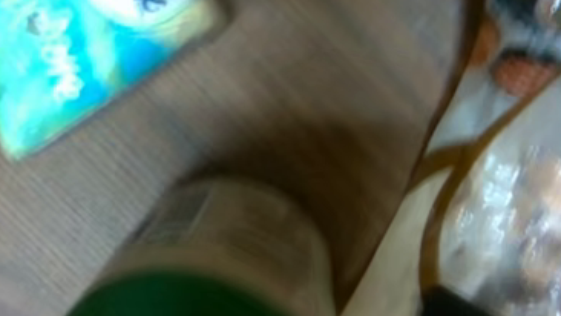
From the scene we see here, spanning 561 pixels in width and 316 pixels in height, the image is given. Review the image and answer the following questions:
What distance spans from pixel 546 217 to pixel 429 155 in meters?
0.033

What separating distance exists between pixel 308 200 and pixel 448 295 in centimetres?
7.8

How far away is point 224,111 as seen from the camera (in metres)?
0.159

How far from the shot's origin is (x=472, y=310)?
0.084 meters

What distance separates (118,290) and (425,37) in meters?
0.108

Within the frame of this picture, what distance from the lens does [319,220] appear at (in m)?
0.168

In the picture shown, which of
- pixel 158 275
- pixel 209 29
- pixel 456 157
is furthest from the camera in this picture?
pixel 456 157

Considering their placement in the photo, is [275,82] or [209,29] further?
[275,82]

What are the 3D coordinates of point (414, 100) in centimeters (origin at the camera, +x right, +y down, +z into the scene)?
(3.9, -1.7, 15.4)

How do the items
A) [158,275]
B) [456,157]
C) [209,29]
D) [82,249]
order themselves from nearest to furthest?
[158,275]
[209,29]
[456,157]
[82,249]

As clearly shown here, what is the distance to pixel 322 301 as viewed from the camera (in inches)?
5.24

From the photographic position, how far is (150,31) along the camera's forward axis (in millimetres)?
123

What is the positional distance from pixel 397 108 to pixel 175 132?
0.230 feet

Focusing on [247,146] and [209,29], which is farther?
[247,146]

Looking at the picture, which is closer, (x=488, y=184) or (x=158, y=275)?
(x=158, y=275)

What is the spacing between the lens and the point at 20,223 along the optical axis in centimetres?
17.8

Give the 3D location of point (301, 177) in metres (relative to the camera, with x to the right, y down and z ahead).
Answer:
(0.006, 0.006, 0.164)

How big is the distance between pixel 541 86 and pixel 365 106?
4.5cm

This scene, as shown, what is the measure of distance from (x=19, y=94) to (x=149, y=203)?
6.0 centimetres

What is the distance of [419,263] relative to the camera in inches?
6.30

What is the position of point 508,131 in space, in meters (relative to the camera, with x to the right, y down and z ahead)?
(0.058, -0.007, 0.138)

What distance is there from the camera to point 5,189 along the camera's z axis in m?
0.174

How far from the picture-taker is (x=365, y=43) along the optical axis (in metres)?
0.150
